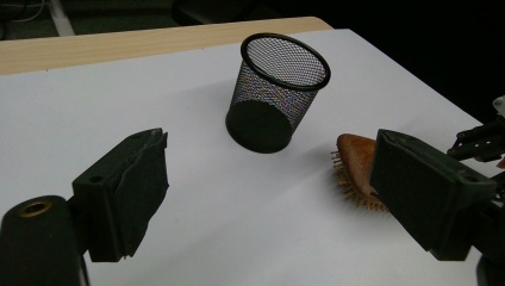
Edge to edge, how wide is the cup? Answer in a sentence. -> It measures about 77 millimetres.
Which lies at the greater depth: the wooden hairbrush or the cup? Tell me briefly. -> The wooden hairbrush, I'd say.
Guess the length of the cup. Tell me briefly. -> 128 millimetres end to end.
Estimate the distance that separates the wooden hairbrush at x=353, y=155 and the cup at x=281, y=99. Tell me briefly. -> Just about 102 millimetres.
